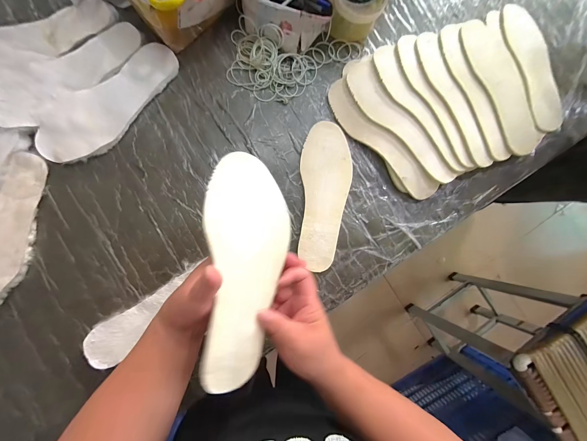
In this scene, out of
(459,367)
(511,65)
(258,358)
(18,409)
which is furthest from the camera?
(459,367)

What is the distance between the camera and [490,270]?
123.8cm

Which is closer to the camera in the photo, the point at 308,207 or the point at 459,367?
the point at 308,207

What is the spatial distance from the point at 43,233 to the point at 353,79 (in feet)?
1.888

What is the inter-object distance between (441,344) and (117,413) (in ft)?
4.100

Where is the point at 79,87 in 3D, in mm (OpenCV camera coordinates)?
(-350, -217, 406)

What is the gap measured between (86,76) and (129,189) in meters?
0.198

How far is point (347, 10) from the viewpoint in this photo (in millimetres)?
409

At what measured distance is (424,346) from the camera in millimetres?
1202

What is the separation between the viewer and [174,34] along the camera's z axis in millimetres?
402

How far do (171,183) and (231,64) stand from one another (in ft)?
0.781

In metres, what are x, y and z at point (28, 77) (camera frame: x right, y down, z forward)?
(-0.424, -0.228, 0.397)

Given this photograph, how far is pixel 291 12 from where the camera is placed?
39.6 cm

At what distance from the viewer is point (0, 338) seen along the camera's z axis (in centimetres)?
38.2

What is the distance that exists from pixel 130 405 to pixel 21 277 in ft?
1.016

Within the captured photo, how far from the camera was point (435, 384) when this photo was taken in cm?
110.5

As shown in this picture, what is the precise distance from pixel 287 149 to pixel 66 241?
0.391m

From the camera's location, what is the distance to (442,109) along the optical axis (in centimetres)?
42.6

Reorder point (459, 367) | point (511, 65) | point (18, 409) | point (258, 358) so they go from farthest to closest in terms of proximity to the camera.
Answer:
1. point (459, 367)
2. point (511, 65)
3. point (18, 409)
4. point (258, 358)

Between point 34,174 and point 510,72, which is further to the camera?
point 510,72

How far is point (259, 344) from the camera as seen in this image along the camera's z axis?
273 mm

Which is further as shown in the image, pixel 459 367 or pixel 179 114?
pixel 459 367

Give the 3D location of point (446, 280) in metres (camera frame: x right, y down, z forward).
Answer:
(0.761, 0.298, 1.238)
